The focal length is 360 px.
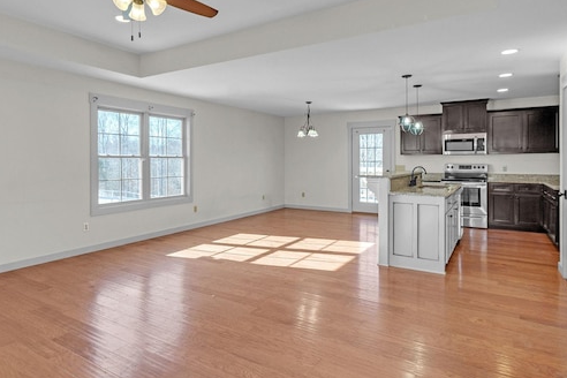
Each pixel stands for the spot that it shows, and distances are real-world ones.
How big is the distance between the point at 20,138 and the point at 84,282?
2031 millimetres

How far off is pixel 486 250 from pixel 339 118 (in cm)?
491

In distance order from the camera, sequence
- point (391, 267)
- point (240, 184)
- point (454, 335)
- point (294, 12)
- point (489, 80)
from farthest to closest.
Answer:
point (240, 184) > point (489, 80) > point (391, 267) > point (294, 12) > point (454, 335)

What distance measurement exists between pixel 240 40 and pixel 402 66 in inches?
82.6

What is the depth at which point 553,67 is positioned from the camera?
4.87 m

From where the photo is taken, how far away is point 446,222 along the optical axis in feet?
14.3

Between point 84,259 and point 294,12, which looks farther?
point 84,259

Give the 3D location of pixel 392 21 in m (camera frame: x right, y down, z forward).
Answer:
(1.00, -1.55, 3.38)

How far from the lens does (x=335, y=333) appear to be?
2.75 metres

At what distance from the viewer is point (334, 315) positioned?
308cm

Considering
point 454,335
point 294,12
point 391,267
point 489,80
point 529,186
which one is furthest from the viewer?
point 529,186

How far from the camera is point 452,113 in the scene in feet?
24.3

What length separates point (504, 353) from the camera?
2499 millimetres

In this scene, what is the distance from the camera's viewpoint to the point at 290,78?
531cm

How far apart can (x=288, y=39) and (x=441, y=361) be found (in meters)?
3.25

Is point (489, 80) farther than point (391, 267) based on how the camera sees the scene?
Yes

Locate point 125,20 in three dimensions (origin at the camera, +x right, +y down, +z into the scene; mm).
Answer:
(-1205, -1281, 2682)

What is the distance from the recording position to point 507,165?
7.22 meters

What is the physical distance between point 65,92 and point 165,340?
3.88 m

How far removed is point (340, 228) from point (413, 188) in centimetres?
205

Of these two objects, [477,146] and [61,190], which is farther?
[477,146]

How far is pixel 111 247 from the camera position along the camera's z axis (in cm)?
541

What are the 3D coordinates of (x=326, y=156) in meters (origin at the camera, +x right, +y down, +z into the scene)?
(1.10, -0.85, 9.39)
